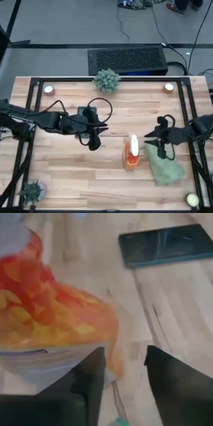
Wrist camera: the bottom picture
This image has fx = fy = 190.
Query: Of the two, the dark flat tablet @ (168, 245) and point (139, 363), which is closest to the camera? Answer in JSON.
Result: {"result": "point (139, 363)"}
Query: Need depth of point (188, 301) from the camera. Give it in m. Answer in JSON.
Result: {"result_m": 0.321}
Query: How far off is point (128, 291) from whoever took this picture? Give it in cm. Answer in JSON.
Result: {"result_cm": 34.3}
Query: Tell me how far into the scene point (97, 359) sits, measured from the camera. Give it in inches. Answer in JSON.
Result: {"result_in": 3.4}
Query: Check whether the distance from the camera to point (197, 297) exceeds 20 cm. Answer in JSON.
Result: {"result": true}
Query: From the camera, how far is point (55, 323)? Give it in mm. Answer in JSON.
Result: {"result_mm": 136}
